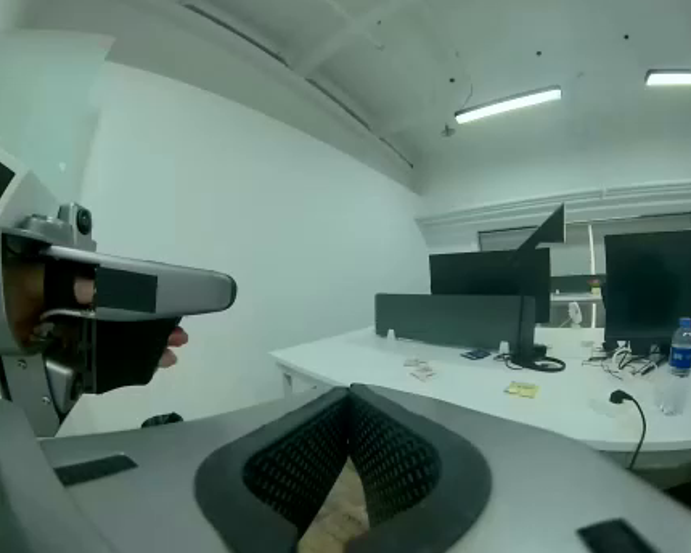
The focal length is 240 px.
Prompt: The point at 474,368 is how far from the camera? I need it in m. Answer in JSON.
Response: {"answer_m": 0.81}

Prompt: Which is farther from the spot the photo was taken from, the point at 241,84 or the point at 277,82? Answer in JSON.
Response: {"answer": "point at 277,82"}

Prompt: Give the depth of the point at 516,140 relative to the camera. I need it in m. Answer in JSON.
Response: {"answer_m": 2.89}

Prompt: Pick the nearer of the point at 471,68 and the point at 511,156. Answer in JSON.
Response: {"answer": "point at 471,68"}

Prompt: Depth estimate for the point at 425,159, please. I need it in m. Answer in JSON.
Response: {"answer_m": 4.04}

